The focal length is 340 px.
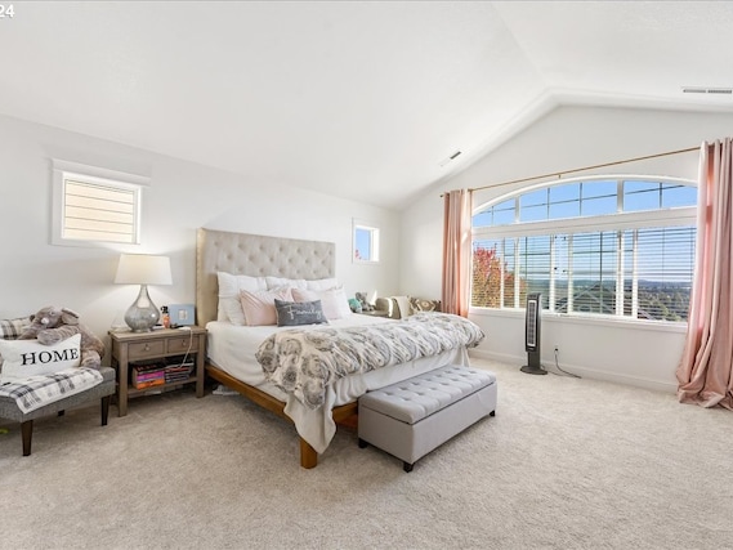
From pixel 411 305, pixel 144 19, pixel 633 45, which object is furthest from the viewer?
pixel 411 305

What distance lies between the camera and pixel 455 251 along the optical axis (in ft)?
17.0

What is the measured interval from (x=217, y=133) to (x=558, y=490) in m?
3.94

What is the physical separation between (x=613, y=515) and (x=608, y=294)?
3.12 metres

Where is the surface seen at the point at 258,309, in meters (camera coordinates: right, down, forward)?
(-1.09, 0.35, 3.43)

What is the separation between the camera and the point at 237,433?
2.55m

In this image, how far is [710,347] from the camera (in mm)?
3268

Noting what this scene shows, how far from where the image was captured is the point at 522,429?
269cm

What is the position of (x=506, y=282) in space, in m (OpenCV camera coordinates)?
(2.04, 0.11, 4.95)

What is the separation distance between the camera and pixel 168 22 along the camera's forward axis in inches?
89.2

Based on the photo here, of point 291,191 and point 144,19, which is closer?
point 144,19

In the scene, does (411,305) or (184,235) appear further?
(411,305)

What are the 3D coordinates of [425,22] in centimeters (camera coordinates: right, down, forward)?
(47, -203, 273)

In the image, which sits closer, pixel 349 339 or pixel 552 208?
pixel 349 339

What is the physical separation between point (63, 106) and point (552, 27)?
13.1ft

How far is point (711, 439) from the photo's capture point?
2.56 metres

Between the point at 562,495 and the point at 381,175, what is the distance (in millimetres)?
4057

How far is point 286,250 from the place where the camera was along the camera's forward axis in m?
4.42

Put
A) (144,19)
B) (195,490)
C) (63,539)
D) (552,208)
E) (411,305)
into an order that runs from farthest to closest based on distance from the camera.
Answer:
(411,305) > (552,208) > (144,19) > (195,490) > (63,539)

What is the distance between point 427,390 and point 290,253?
2.74 meters

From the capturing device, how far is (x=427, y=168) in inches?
194

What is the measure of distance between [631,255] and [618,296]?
0.50 m

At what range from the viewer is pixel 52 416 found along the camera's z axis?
9.15 ft
